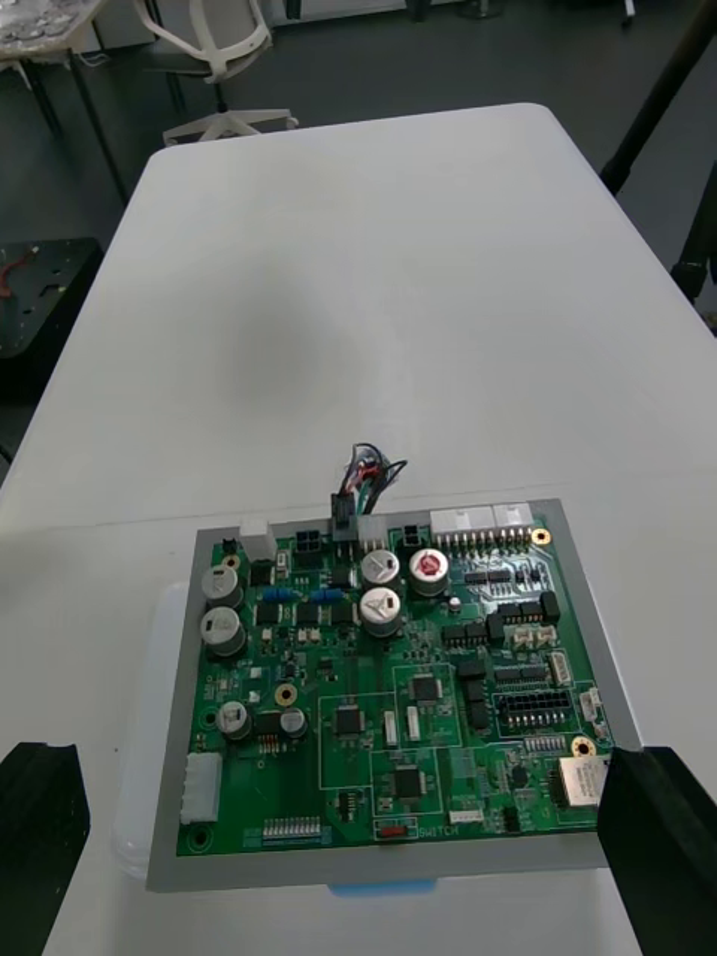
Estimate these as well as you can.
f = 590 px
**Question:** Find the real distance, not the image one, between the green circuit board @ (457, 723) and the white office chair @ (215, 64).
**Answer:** about 309.8 centimeters

